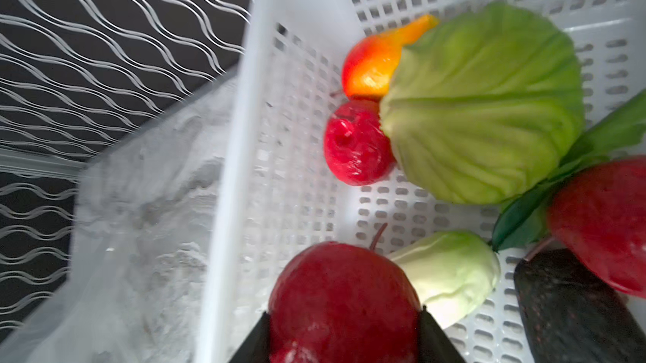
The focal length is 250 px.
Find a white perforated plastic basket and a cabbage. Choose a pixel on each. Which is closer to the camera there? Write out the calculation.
White perforated plastic basket: pixel (640, 13), depth ≈ 14.9 cm
Cabbage: pixel (483, 101), depth ≈ 11.1 cm
Depths: 11.1 < 14.9
Closer to the camera: cabbage
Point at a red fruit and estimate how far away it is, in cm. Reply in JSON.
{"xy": [635, 215], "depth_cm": 10.0}
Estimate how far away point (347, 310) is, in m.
0.079
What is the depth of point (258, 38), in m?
0.167
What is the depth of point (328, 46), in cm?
20.5
